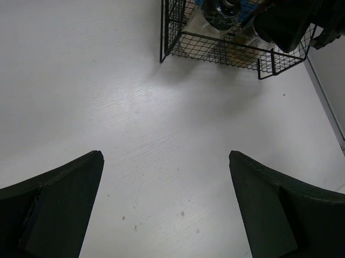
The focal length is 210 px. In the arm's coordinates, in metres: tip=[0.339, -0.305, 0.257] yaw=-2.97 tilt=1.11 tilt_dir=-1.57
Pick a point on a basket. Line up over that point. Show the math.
Basket: pixel (215, 40)
Where the gripper would land: (127, 166)
Error right in the image ≈ 0.119 m
Error up in the image ≈ 0.196 m
Image right, in the arm's axes = (cos(yaw), sin(yaw)) = (cos(-2.97), sin(-2.97)) = (-0.985, -0.171)
Image up, in the arm's axes = (-sin(yaw), cos(yaw)) = (0.171, -0.985)
Move = error right × image right + error up × image up = 0.119 × (-0.985, -0.171) + 0.196 × (0.171, -0.985) = (-0.084, -0.213) m
Goal = tip + move = (0.339, -0.305) + (-0.084, -0.213) = (0.255, -0.518) m
Length of the move = √((-0.084)² + (-0.213)²) = 0.229 m
Already lined up (within 0.02 m)? 0.229 ≥ 0.02, so no
